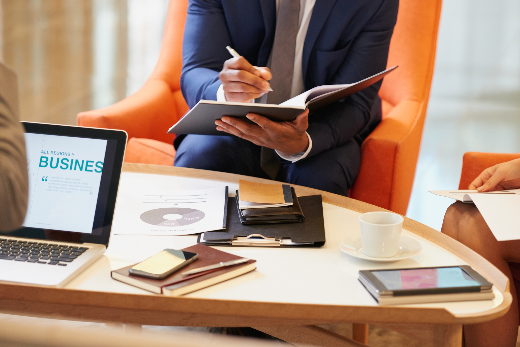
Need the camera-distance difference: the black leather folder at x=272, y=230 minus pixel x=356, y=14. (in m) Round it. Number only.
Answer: -0.5
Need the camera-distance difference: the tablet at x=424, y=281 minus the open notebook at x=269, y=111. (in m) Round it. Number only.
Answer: -0.3
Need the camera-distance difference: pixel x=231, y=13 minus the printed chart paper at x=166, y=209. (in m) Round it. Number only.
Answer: 0.5
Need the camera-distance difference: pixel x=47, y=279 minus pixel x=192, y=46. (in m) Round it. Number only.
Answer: -0.8
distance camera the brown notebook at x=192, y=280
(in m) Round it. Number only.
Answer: 1.0
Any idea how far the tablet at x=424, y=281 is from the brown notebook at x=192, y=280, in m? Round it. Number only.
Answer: 0.3
